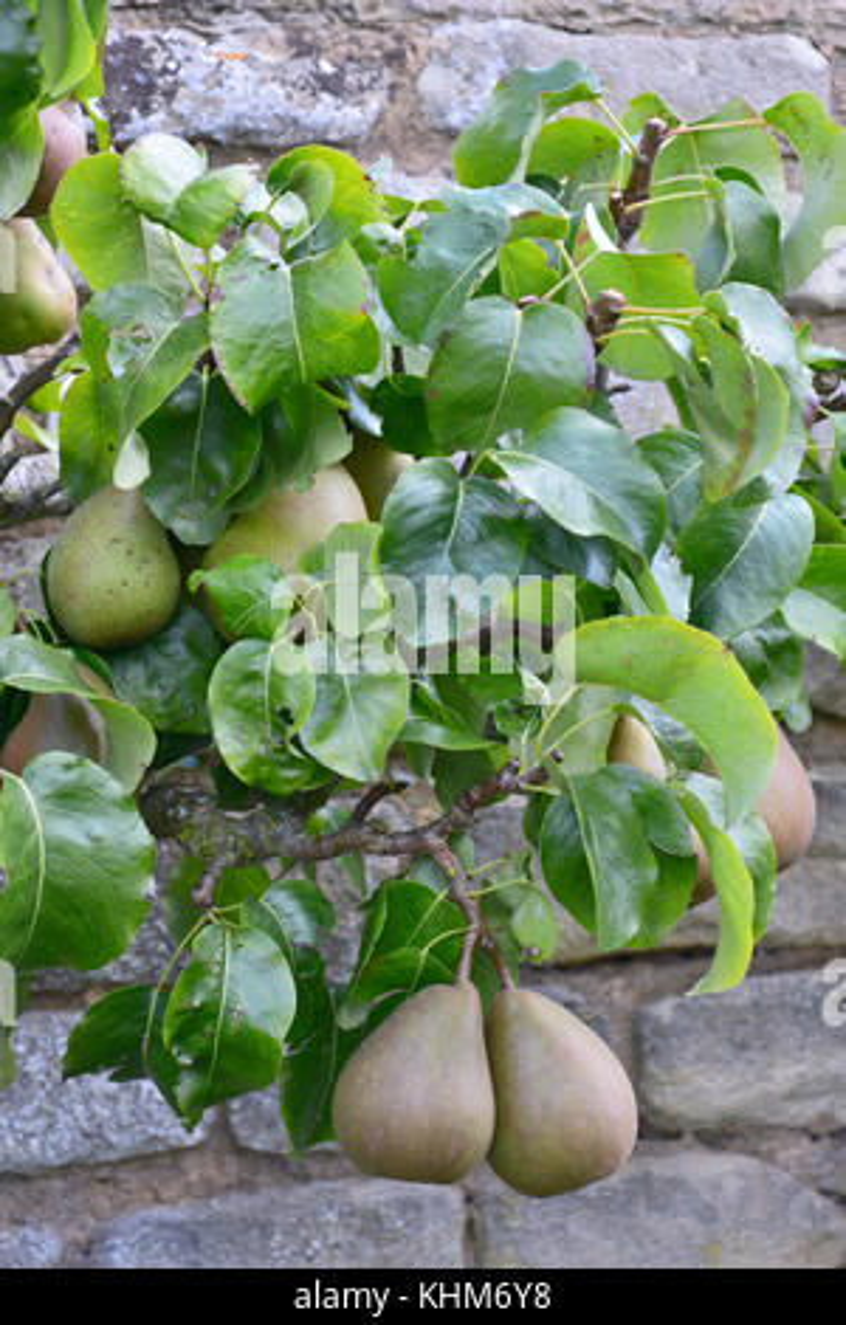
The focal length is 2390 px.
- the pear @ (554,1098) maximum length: 0.093 m
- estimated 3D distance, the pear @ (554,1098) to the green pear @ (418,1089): 0.066 m
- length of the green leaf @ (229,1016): 0.089 m
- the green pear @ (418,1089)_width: 0.070 m
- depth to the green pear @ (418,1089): 1.072 m
